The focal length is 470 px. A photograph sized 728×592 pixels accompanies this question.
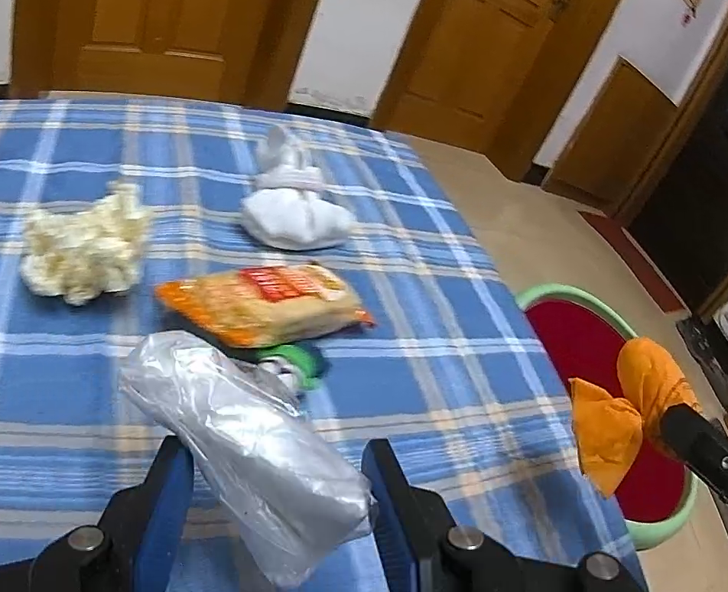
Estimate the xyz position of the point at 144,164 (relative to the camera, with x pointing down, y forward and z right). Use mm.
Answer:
(-94, 290, -148)

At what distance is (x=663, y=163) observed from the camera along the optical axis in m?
2.42

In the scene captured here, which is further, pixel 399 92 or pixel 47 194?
pixel 399 92

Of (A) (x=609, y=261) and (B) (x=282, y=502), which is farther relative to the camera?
(A) (x=609, y=261)

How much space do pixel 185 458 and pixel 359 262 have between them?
211 mm

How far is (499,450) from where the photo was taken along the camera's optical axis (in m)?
0.24

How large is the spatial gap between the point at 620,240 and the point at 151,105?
2.75 meters

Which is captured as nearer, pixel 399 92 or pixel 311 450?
pixel 311 450

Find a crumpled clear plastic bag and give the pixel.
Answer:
(246,447)

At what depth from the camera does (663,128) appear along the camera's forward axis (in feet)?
7.67

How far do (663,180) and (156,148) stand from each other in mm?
3078

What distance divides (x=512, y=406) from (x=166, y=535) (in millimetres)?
225

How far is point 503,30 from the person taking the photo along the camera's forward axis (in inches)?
73.11

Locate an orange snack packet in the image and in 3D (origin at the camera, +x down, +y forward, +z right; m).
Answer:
(265, 300), at (0.002, 0.198, -0.042)

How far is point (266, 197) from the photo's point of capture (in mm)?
266

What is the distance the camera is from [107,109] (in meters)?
0.33

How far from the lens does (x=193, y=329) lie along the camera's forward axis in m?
0.21

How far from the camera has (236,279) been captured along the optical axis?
20.1 cm

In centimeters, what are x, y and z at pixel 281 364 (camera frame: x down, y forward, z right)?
(2.8, 19.0, -3.4)
